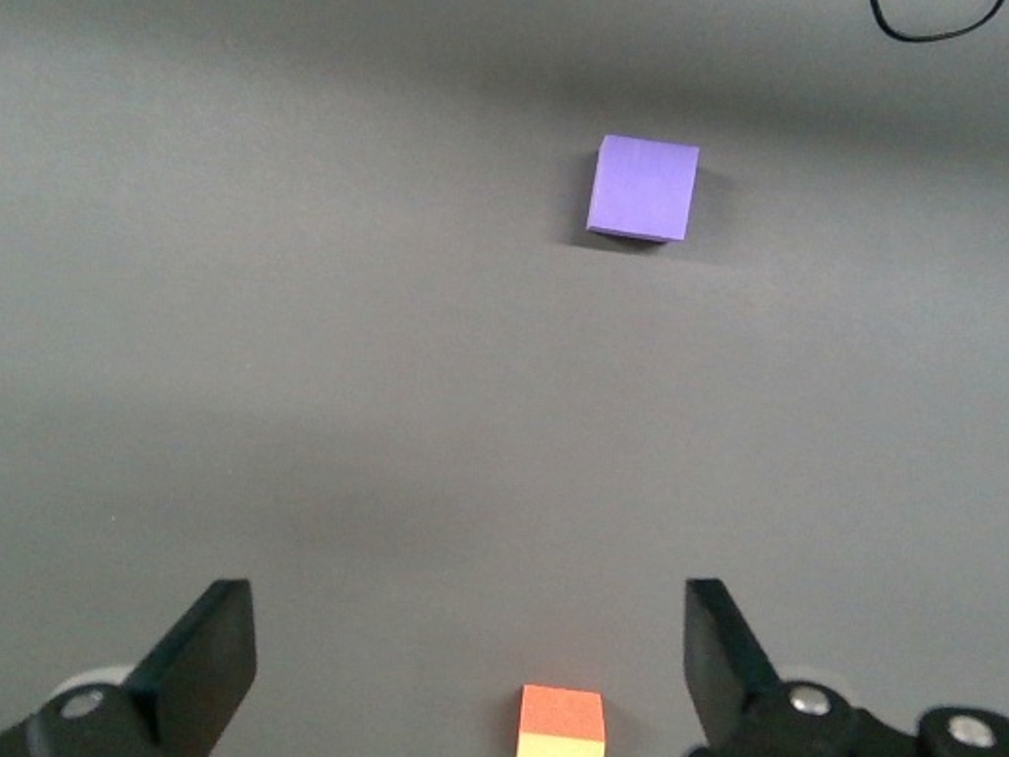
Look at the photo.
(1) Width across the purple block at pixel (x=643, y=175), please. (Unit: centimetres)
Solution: ~6.2 centimetres.
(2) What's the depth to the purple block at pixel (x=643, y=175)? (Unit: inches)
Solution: ~18.8 inches.
